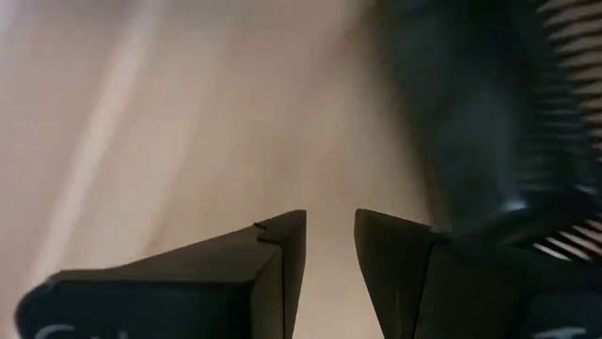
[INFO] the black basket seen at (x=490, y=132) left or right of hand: right
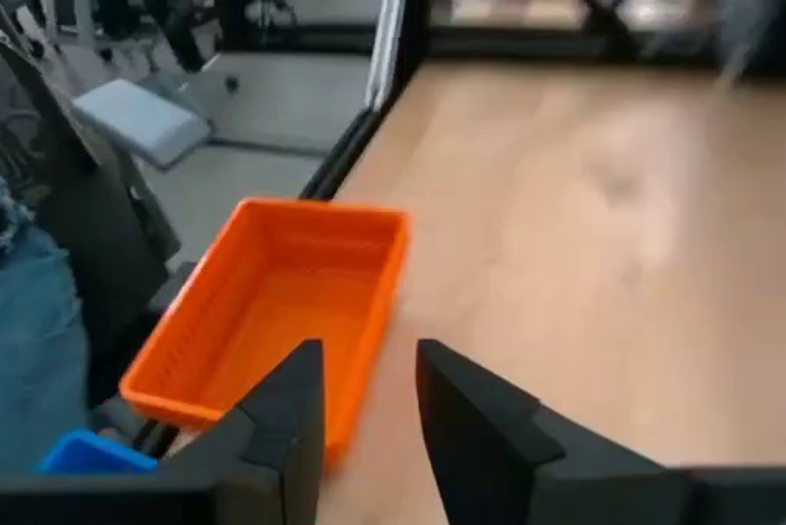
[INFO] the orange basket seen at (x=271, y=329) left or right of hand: left
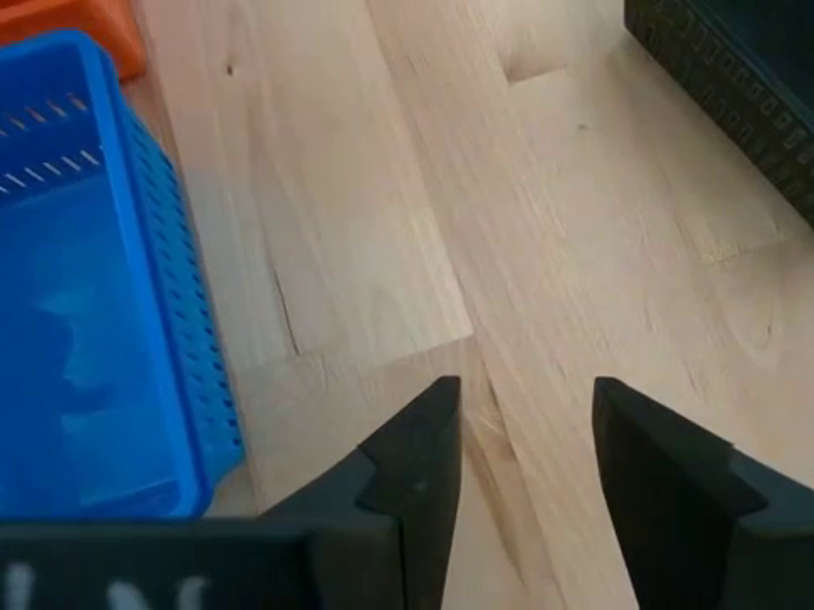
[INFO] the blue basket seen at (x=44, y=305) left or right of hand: left
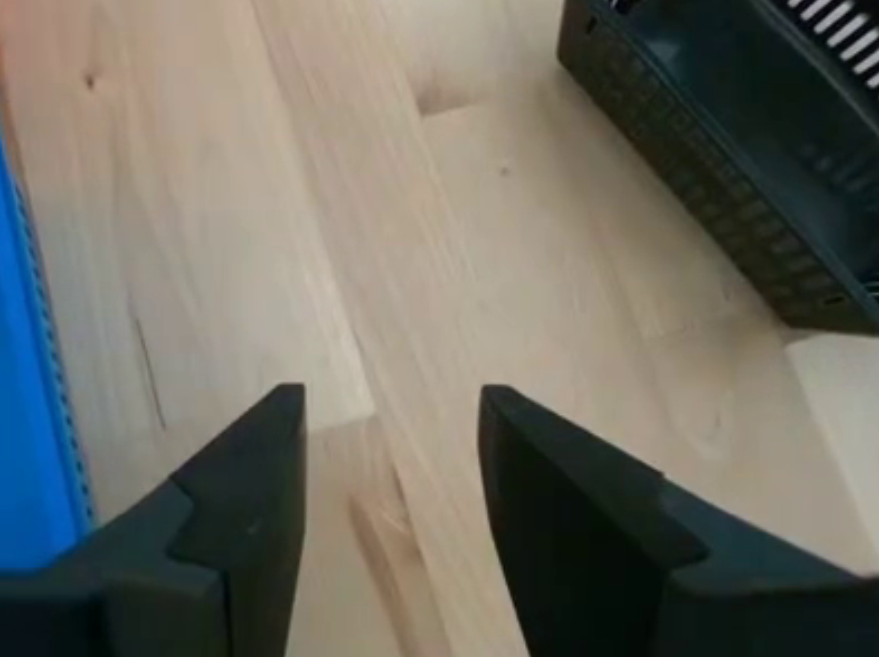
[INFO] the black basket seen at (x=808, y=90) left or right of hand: right
